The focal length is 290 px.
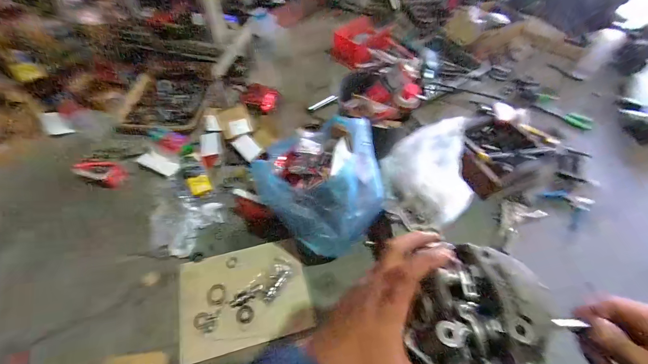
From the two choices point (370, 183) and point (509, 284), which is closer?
point (509, 284)

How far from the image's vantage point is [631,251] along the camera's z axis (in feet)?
4.09

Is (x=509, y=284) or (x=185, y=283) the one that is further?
(x=185, y=283)

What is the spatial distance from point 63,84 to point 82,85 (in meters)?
0.06

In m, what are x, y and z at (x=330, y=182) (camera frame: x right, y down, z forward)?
(0.014, 0.002, 0.605)

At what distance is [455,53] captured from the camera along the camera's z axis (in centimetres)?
116.9

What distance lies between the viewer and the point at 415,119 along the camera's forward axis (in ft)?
3.31

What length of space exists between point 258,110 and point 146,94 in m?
0.43

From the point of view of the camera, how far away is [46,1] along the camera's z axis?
3.169ft

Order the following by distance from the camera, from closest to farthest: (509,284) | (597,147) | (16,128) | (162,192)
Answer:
(509,284)
(162,192)
(16,128)
(597,147)

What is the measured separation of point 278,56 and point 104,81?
656 millimetres

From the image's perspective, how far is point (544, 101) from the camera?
1.13 m

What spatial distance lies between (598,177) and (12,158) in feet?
7.66

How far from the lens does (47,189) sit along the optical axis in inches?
37.23

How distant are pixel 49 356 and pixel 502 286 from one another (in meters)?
0.91

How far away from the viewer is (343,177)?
601mm

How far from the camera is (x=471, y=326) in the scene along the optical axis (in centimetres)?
24.6

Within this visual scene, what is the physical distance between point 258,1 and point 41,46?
78.0cm

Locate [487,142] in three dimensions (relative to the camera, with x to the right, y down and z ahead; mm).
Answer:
(564, -137, 988)

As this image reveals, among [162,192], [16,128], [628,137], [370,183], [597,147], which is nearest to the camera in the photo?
[370,183]

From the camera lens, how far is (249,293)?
2.201 ft

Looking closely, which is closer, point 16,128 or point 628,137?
point 16,128

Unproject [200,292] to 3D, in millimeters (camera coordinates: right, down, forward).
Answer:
(-294, 263, 685)
